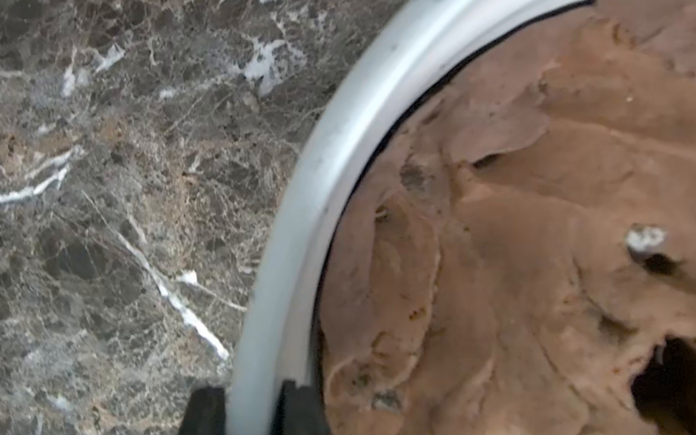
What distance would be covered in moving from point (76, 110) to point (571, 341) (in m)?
0.255

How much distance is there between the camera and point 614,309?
4.65 inches

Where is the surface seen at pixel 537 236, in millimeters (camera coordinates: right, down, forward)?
(39, 3, 120)

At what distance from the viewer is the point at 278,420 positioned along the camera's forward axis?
0.087 m

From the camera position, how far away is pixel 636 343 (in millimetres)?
118

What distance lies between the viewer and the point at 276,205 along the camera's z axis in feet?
0.829

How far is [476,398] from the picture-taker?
118 mm

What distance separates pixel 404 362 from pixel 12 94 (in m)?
0.271

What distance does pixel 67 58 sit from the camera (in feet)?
0.841

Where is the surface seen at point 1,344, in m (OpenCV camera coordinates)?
(-0.196, 0.068, 0.266)

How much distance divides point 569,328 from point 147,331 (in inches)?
8.24

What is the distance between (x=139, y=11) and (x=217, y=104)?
70 millimetres

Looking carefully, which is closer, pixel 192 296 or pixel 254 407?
pixel 254 407

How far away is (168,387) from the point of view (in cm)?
26.0

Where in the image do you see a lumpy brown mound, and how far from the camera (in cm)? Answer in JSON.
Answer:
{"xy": [633, 197], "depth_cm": 11.8}

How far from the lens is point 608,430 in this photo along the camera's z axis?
0.117 m

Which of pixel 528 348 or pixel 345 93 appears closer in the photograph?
pixel 345 93

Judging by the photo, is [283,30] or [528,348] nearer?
[528,348]
